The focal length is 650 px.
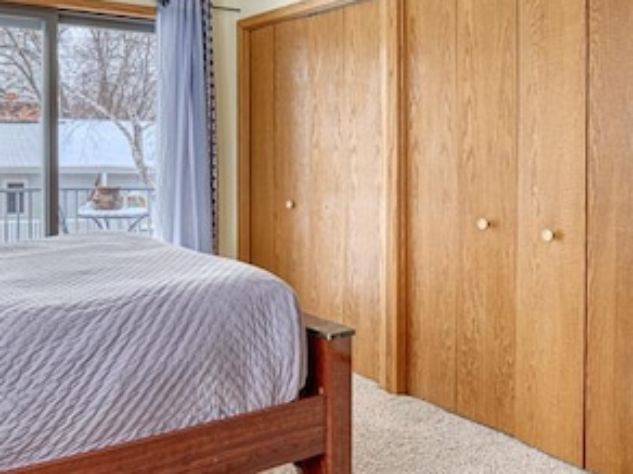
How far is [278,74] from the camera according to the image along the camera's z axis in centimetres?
406

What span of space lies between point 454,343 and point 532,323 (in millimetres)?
416

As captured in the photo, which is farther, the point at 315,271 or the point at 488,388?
the point at 315,271

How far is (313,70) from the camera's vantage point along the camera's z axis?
381 centimetres

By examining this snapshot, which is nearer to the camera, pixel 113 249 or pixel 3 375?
pixel 3 375

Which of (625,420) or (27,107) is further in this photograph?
(27,107)

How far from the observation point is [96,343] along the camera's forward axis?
5.61 ft

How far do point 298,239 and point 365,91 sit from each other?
1.03 m

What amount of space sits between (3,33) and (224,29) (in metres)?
1.46

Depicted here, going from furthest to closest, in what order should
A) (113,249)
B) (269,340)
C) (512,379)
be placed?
(512,379)
(113,249)
(269,340)

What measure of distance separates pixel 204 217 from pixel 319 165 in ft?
2.73

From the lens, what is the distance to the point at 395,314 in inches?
135

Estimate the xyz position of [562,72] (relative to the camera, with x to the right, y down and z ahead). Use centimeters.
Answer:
(94, -66, 271)

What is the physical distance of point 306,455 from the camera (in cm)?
216

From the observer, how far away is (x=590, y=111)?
265 cm

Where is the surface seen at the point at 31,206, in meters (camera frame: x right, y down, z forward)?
(-1.73, -0.18, 3.71)

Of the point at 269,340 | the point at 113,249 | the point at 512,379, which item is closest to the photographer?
the point at 269,340

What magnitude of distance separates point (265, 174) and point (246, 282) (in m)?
2.27

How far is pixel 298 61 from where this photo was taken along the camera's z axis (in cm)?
391

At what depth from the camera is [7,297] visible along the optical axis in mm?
1722

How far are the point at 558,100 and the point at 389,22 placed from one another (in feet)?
3.11

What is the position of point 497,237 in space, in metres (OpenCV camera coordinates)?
(0.75, -0.02, 3.02)

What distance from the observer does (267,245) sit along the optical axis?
430 cm
